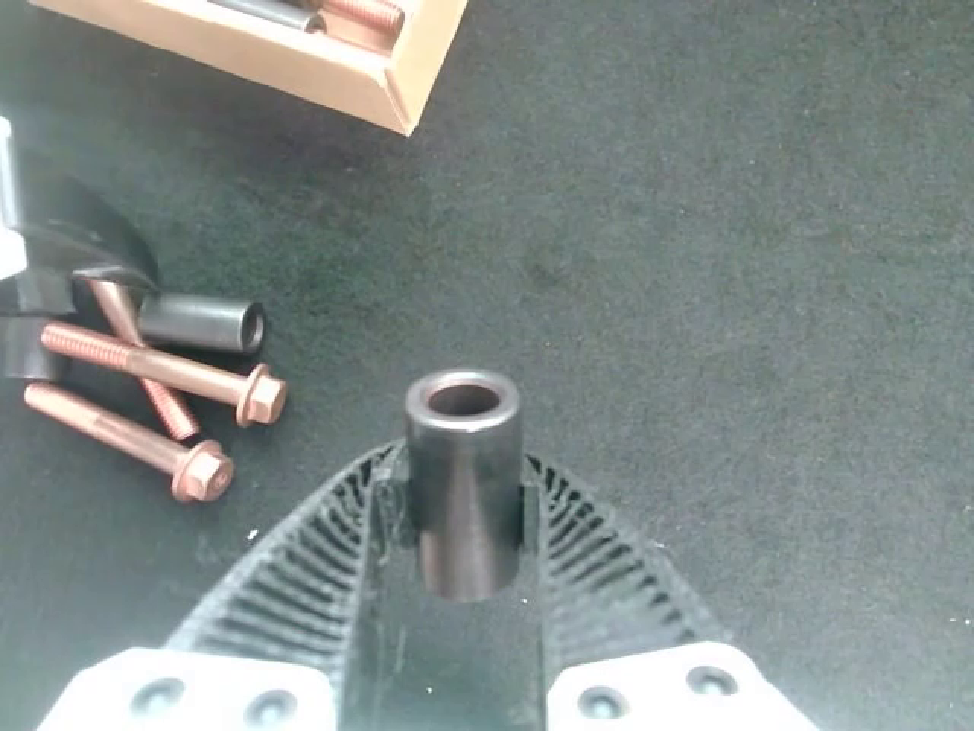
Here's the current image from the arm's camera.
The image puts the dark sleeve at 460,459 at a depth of 0.114 m.
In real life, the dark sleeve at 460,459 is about 0.042 m long.
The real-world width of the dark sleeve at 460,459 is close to 0.020 m.
